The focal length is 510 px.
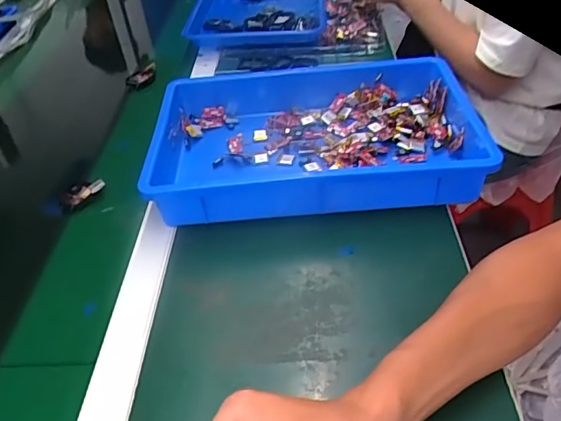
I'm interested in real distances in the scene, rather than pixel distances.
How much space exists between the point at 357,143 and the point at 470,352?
12.67 inches

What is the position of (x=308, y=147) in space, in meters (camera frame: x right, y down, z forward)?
(0.036, -0.080, 0.650)

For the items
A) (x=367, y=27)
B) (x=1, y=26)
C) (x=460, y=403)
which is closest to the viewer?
(x=460, y=403)

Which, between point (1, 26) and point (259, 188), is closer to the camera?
point (259, 188)

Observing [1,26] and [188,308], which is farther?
[1,26]

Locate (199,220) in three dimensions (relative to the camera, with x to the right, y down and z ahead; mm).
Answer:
(-89, 11, 561)

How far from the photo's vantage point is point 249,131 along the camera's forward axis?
0.69m

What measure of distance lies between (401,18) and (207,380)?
149.8 centimetres

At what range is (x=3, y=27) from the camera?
1056 millimetres

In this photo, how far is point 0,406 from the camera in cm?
42.7

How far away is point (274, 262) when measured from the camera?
0.53 meters

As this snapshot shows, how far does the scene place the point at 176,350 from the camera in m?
0.44

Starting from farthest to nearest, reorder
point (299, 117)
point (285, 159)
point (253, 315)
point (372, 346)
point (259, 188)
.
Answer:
point (299, 117), point (285, 159), point (259, 188), point (253, 315), point (372, 346)

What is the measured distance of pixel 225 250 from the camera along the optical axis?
0.55m

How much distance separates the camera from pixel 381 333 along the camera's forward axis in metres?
0.44

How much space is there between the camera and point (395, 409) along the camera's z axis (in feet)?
1.05

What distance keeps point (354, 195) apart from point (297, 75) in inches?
9.75

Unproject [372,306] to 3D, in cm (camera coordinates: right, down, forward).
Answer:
(8.4, 8.8, 46.7)

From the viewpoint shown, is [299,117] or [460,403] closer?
[460,403]

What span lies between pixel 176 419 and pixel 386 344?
18.1 cm

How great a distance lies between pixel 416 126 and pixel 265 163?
0.19 meters

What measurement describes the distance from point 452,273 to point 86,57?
1.76 meters

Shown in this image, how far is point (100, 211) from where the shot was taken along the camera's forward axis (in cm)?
63.9
